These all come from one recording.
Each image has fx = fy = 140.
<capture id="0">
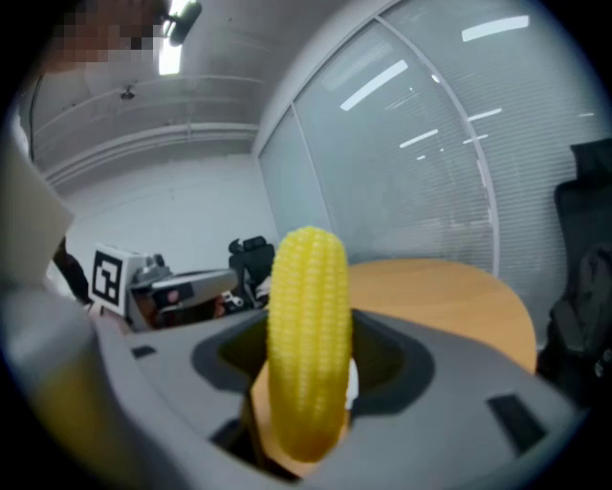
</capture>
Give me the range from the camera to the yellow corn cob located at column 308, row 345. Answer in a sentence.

The yellow corn cob located at column 308, row 345 appears at a camera distance of 3.3 inches.

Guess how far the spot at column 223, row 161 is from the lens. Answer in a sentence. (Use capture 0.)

The spot at column 223, row 161 sits 75.4 inches from the camera.

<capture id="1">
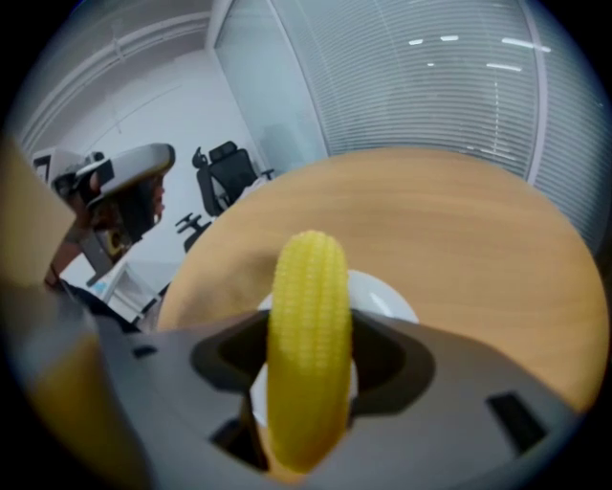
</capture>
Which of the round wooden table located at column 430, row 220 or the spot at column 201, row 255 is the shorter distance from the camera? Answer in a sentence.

Out of the round wooden table located at column 430, row 220 and the spot at column 201, row 255, closest to the camera is the round wooden table located at column 430, row 220.

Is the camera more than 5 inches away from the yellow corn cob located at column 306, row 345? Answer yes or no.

No.

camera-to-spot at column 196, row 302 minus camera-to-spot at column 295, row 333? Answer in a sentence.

Behind the spot at column 295, row 333, at a greater camera distance, sits the spot at column 196, row 302, by 4.6 inches.

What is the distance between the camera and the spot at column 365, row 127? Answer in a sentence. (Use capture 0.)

The spot at column 365, row 127 appears at a camera distance of 28.9 inches.

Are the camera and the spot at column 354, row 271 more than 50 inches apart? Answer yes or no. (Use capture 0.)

No.

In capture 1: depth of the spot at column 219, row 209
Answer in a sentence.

The distance from the camera to the spot at column 219, row 209 comes out to 50.1 inches.

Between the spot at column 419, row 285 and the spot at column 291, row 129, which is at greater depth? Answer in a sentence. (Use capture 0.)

Given the spot at column 419, row 285 and the spot at column 291, row 129, the farther one from the lens is the spot at column 291, row 129.

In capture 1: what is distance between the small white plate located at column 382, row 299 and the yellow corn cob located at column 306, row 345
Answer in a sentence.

A string stretched from the small white plate located at column 382, row 299 to the yellow corn cob located at column 306, row 345 would measure 3.0 inches.

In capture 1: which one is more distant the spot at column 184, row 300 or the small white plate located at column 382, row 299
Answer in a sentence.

As for the spot at column 184, row 300 and the small white plate located at column 382, row 299, the farther away is the spot at column 184, row 300.

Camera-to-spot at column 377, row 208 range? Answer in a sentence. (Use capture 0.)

From the look of it, the spot at column 377, row 208 is 34.0 inches from the camera.

